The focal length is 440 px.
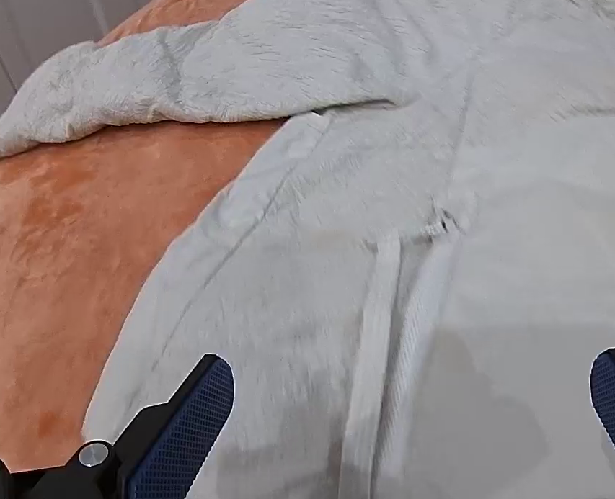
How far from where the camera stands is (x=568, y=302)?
180 mm

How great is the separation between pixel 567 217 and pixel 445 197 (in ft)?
0.24

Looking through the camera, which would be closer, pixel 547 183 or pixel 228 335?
pixel 228 335

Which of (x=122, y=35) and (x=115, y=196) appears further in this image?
(x=122, y=35)

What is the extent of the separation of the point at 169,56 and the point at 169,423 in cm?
36.8

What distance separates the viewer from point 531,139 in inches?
10.39

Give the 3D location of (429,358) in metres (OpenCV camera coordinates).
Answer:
(0.049, 0.045, 0.174)

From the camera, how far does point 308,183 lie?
272 mm

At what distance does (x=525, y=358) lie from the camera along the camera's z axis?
16.4cm

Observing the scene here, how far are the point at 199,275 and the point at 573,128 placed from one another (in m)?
0.26

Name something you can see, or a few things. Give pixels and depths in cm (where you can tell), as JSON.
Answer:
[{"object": "pale grey fleece garment", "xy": [519, 198], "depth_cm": 23.2}, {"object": "orange bedspread", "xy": [23, 270]}]

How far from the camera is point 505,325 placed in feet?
0.58

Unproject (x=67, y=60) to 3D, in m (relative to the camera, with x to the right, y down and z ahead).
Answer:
(-0.244, -0.173, 0.361)

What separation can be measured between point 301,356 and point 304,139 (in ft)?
0.55

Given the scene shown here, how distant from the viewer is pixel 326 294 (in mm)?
203

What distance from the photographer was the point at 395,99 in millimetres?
313

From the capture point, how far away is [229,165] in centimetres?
31.2

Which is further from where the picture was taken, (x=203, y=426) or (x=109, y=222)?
(x=109, y=222)
